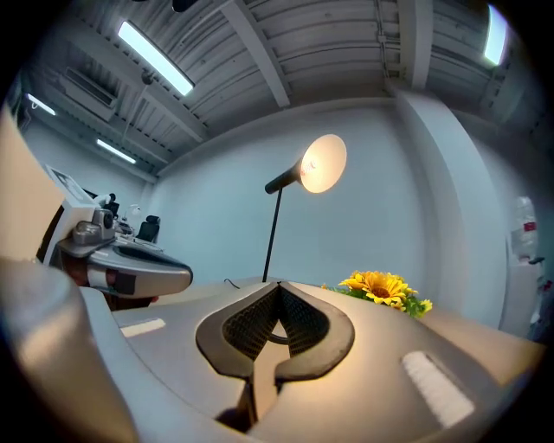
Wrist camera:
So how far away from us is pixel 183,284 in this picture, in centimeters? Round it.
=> Looks like 11 centimeters.
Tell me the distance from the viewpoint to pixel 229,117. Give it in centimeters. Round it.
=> Depth: 196 centimeters.
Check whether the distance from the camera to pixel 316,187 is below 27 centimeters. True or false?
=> False
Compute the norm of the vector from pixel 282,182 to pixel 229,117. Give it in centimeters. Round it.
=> approx 249 centimeters
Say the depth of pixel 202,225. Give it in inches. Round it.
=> The depth is 60 inches.
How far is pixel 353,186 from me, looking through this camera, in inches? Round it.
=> About 37 inches from the camera.
